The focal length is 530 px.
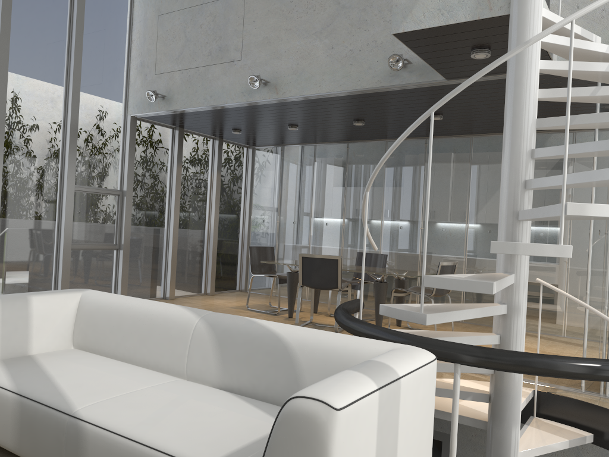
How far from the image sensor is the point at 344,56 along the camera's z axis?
18.4ft

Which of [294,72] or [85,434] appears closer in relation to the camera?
[85,434]

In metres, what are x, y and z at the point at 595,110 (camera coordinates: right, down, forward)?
(3.21, -1.30, 5.83)

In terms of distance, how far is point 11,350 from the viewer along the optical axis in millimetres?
3050

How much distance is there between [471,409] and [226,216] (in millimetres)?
6421

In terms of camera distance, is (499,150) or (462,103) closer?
(462,103)

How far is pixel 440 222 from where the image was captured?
7.78m

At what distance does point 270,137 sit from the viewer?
8.64m

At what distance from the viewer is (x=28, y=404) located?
7.90 ft

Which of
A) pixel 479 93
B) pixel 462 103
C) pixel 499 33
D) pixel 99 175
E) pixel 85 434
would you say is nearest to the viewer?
pixel 85 434

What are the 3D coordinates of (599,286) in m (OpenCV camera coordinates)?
(2.60, 0.51, 4.66)

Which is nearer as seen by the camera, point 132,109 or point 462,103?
point 462,103

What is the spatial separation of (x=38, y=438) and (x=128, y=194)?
5514 mm

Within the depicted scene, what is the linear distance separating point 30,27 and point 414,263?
599 centimetres

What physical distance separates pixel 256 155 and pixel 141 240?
2.88 m

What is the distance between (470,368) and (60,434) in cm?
241

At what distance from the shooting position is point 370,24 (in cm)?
544

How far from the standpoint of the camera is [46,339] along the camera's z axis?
323 centimetres

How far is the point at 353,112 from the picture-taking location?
653cm

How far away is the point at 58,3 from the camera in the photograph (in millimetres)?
6626

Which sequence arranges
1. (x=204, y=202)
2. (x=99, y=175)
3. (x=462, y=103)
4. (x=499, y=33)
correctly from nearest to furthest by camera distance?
(x=499, y=33) < (x=462, y=103) < (x=99, y=175) < (x=204, y=202)

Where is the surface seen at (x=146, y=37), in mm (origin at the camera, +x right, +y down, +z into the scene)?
(-2198, -2653, 7341)

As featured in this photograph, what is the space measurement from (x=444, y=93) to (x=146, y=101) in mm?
4091
